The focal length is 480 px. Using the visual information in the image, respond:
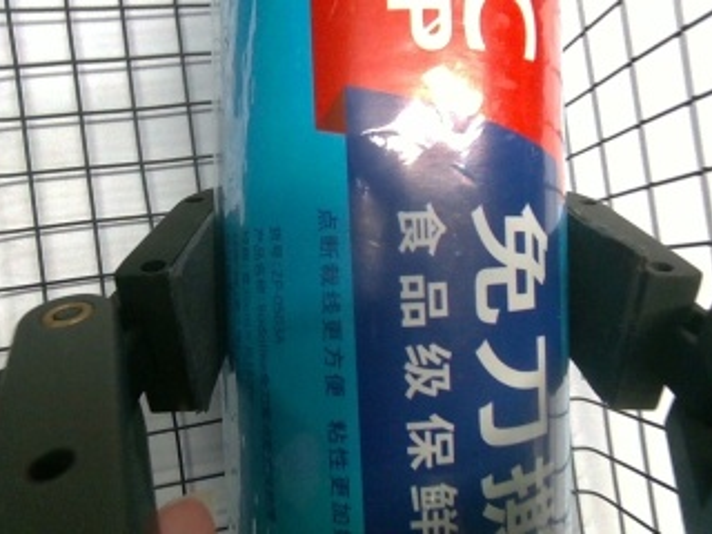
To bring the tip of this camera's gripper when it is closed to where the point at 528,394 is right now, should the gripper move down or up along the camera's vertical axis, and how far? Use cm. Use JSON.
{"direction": "down", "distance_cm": 2.2}

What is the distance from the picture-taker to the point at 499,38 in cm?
6.2

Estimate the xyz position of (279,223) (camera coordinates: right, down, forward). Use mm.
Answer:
(-10, -6, 64)

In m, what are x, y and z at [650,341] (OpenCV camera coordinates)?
(0.048, 0.012, 0.078)

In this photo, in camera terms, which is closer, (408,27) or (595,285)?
(408,27)

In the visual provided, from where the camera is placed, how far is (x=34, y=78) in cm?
11.8

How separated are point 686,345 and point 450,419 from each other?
0.041 metres

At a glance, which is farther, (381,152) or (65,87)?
(65,87)

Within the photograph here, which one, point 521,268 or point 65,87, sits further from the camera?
point 65,87

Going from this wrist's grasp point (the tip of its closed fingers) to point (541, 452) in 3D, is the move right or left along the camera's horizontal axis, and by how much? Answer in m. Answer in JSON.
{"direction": "right", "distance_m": 0.021}

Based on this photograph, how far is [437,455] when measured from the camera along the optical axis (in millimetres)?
62

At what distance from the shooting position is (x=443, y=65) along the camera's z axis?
0.061 meters

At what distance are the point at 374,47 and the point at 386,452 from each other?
5.1cm

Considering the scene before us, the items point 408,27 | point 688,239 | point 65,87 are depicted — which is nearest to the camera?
point 408,27

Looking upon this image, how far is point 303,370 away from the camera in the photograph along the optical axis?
0.209 ft

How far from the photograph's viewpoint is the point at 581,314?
0.088m

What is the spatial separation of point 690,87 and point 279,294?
0.479 ft

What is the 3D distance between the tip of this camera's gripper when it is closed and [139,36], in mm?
83

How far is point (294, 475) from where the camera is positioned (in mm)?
65

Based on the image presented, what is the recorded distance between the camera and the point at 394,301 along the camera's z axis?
0.061 meters

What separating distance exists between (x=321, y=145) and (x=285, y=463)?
0.043 m

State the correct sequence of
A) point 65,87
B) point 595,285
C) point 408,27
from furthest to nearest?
point 65,87, point 595,285, point 408,27

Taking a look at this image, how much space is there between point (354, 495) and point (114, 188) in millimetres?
98

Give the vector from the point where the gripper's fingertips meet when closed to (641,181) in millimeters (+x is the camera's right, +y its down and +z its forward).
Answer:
(77, -20, 30)

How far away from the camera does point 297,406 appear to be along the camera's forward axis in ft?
0.210

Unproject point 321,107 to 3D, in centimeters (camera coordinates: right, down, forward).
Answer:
(-0.4, -2.0, 6.1)

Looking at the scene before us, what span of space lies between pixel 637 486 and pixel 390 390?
11.5 centimetres
